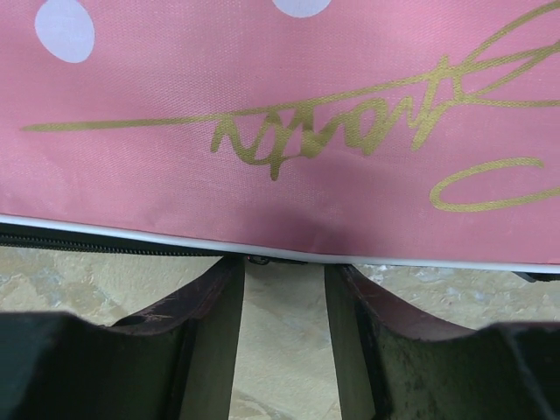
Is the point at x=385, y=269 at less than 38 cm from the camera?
Yep.

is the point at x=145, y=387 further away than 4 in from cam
Nope.

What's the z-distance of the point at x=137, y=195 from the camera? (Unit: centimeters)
Maybe 11.4 cm.

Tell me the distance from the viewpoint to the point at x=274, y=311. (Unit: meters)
Estimated at 0.162 m.

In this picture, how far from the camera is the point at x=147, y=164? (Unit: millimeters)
About 110 mm from the camera.

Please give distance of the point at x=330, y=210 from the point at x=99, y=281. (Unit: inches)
4.5 in

